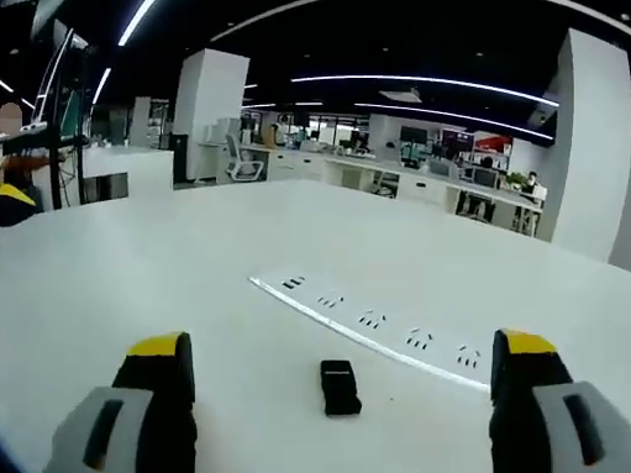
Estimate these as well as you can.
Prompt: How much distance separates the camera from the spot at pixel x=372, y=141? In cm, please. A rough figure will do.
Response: 468 centimetres.

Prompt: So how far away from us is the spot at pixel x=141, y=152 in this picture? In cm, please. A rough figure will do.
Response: 156 centimetres.

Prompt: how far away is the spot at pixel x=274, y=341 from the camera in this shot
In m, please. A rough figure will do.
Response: 0.17 metres.

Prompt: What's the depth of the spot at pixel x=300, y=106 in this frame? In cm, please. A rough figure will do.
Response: 498 centimetres.

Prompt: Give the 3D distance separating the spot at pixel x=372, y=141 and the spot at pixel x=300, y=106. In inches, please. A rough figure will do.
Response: 67 inches.

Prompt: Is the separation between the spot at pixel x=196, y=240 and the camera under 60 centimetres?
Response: Yes.

